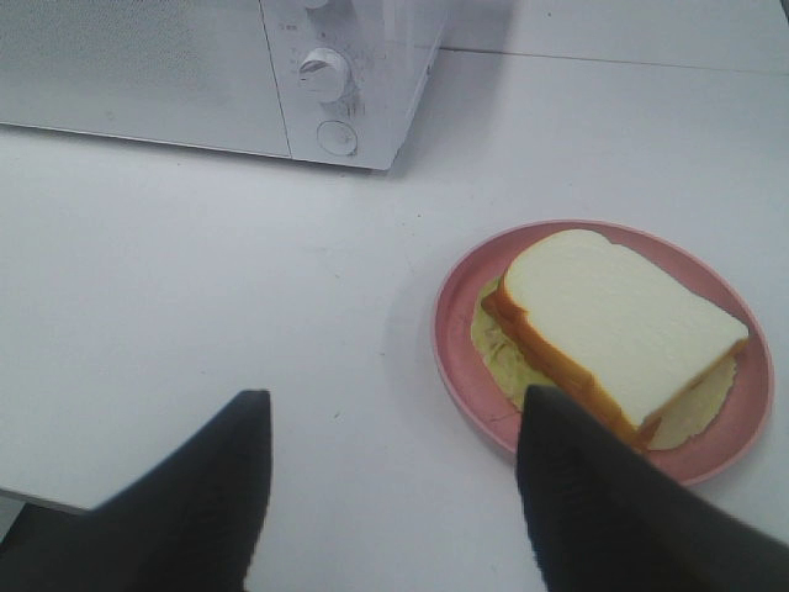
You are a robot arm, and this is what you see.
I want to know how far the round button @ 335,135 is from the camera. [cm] 52.3
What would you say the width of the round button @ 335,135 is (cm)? 3.5
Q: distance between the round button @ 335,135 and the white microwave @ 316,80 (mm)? 63
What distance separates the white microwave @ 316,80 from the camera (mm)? 467
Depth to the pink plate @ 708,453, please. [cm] 35.5
